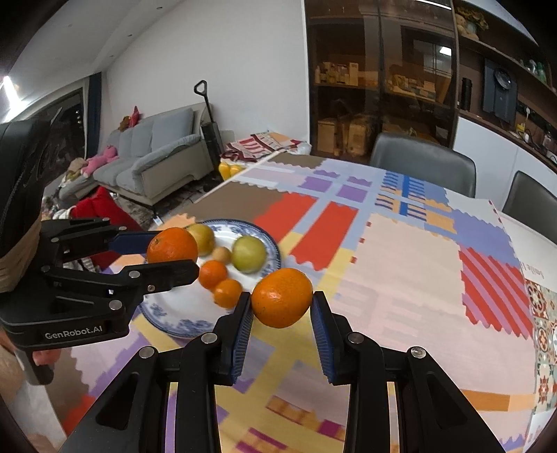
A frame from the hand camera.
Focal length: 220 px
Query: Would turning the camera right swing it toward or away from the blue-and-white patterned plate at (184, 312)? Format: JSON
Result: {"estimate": "away from"}
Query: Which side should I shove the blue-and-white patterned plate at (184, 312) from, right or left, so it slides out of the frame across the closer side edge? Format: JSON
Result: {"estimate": "right"}
